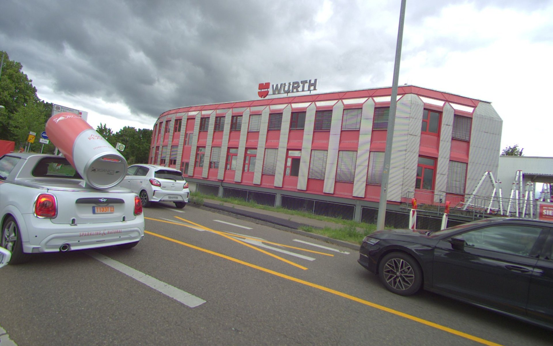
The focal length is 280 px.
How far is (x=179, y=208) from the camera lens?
10923 mm

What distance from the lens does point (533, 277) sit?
3.48 meters

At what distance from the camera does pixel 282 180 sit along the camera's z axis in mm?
21881

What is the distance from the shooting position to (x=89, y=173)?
3903 millimetres

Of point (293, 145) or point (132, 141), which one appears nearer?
point (293, 145)

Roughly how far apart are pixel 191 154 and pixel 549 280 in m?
27.8

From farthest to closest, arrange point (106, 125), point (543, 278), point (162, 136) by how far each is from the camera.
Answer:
point (106, 125) → point (162, 136) → point (543, 278)

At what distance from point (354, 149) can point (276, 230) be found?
1168cm

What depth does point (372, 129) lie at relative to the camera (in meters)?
18.3

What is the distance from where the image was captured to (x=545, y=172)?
2862 centimetres

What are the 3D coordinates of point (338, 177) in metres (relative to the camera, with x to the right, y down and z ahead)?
(4.15, -0.22, 19.49)

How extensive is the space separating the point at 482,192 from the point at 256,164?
52.0ft

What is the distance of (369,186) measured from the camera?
18.2 m

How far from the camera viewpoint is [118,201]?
427cm

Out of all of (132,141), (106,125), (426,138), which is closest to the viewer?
(426,138)

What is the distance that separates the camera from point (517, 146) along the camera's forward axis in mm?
47728

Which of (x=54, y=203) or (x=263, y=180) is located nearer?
(x=54, y=203)

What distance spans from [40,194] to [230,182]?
70.7 ft

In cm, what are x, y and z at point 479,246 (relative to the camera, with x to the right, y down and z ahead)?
(268, 83, 377)

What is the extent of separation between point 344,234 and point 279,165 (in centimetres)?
1388

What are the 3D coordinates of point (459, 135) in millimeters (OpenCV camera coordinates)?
(11349, -2712, 17745)

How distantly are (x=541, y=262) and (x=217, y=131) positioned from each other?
25.4 metres

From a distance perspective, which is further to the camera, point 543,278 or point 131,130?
point 131,130
